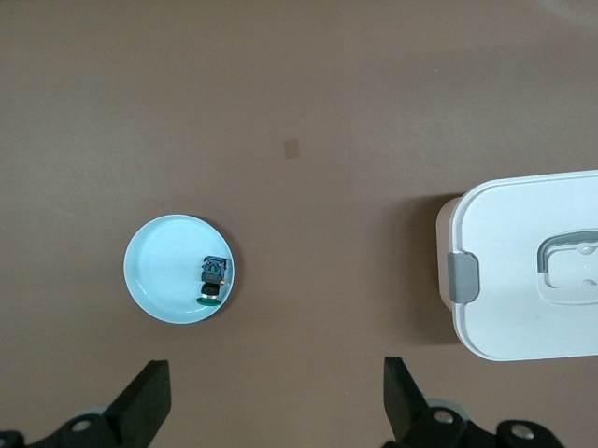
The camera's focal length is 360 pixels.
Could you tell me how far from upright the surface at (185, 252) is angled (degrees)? 90
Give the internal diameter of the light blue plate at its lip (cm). 17.2
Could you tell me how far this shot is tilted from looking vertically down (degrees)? 5
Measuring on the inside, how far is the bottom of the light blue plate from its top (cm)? 1.6
